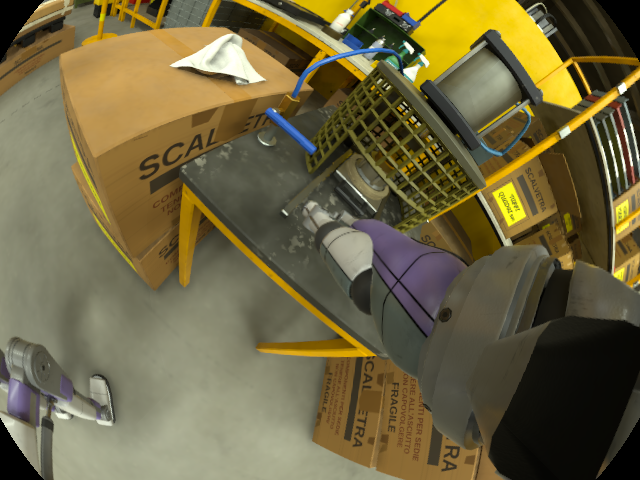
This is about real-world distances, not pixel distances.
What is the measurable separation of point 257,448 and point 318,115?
3.724 ft

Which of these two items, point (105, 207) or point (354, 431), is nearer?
point (105, 207)

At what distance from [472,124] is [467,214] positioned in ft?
6.261

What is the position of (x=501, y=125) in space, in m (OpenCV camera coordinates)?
(1.025, -0.646, 0.825)

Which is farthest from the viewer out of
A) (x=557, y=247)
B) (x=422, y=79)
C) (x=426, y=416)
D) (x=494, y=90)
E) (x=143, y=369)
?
(x=422, y=79)

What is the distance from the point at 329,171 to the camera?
15.30 inches

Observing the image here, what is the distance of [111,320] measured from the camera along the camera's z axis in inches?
18.80

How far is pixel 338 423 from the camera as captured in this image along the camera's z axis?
630mm

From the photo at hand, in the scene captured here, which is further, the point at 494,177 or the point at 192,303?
the point at 192,303

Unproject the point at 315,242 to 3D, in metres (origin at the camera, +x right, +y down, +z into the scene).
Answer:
(-0.003, 0.001, 0.127)

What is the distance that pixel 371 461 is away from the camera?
1.413 ft

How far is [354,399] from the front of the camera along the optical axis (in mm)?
646

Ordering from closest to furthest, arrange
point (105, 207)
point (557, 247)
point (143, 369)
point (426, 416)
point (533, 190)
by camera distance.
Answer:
point (105, 207), point (426, 416), point (143, 369), point (533, 190), point (557, 247)

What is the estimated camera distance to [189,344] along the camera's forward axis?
621 mm

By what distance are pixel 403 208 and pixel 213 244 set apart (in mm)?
724

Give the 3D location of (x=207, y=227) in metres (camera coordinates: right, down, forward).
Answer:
(-0.422, -0.047, 0.753)

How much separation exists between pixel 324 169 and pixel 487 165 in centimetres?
77.8

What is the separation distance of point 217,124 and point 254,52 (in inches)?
12.26

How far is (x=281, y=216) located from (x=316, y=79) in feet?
6.240

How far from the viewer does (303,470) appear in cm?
57.2

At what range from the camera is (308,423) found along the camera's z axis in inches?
27.81

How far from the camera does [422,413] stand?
0.434m
